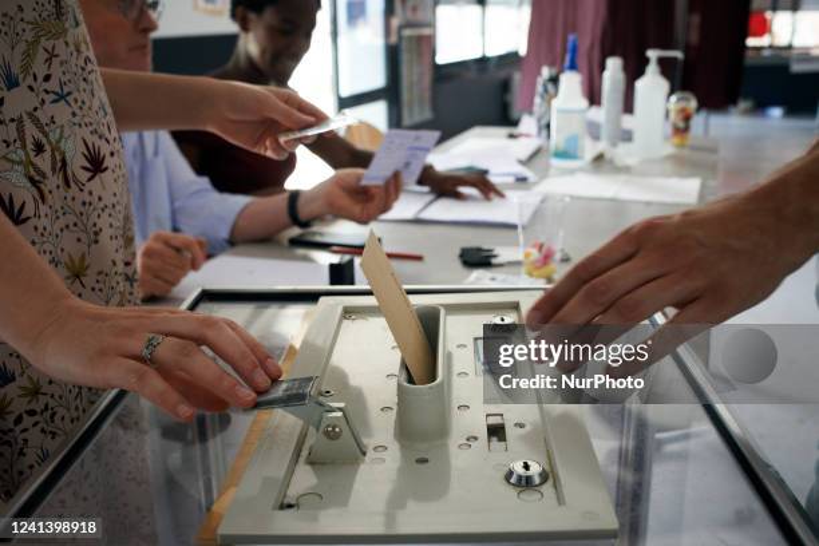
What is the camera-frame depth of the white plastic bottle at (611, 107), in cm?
221.9
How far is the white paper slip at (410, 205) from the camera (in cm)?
183.0
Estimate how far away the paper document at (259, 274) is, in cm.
140.1
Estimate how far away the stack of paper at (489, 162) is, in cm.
234.0
